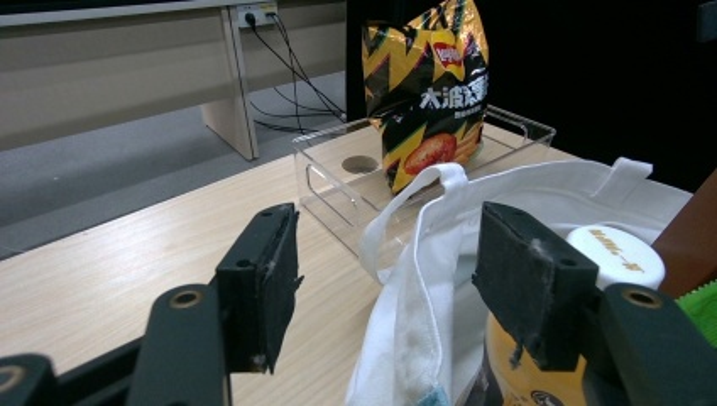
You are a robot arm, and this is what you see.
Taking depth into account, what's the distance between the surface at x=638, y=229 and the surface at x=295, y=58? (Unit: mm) 1610
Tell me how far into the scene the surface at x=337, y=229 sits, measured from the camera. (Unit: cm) 38.2
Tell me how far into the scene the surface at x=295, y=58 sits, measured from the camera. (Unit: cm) 165.4
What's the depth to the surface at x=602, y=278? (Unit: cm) 11.8
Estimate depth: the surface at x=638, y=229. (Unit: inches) 11.0
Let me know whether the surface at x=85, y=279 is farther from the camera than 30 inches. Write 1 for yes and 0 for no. 0
